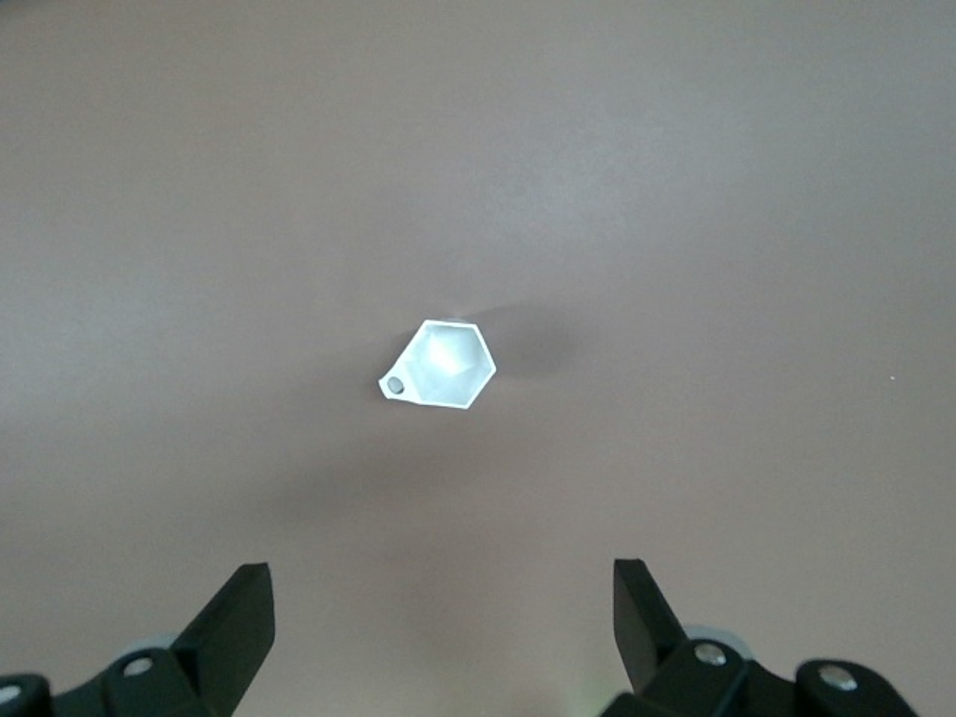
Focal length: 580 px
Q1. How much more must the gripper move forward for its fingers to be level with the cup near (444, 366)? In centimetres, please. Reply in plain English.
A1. 44.2 centimeters along the approach axis.

